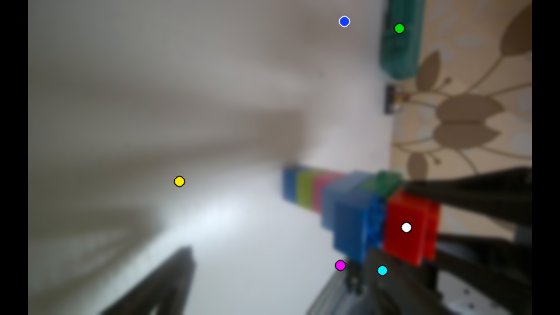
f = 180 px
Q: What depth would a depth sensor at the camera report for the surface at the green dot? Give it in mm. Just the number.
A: 360
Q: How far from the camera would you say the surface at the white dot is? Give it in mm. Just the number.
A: 107
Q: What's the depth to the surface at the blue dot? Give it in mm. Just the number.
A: 249
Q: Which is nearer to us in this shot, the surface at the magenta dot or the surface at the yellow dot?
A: surface at the yellow dot
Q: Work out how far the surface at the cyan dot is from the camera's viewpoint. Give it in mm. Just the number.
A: 79
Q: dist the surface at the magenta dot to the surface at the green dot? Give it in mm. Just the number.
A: 463
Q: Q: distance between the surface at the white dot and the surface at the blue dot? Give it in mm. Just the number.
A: 261
